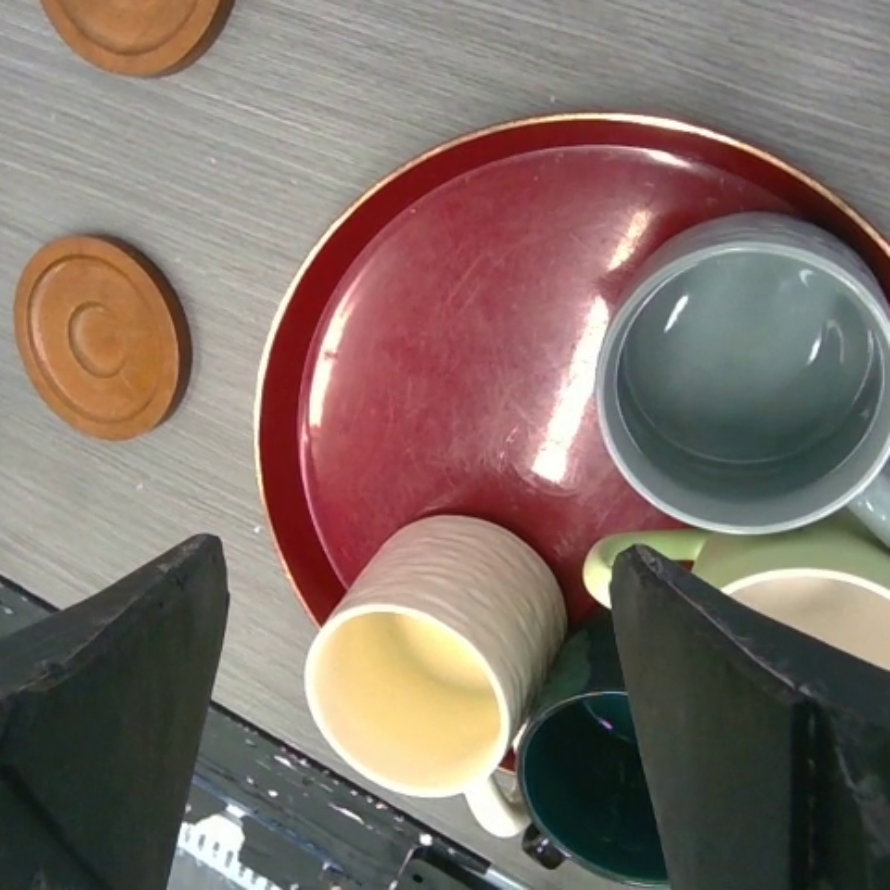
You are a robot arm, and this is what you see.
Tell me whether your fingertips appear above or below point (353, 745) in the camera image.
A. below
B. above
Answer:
B.
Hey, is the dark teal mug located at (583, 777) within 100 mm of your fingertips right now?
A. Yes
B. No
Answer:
B.
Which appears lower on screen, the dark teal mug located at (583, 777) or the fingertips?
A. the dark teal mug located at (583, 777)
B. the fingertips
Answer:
A.
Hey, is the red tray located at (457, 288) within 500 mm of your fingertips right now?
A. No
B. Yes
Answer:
B.
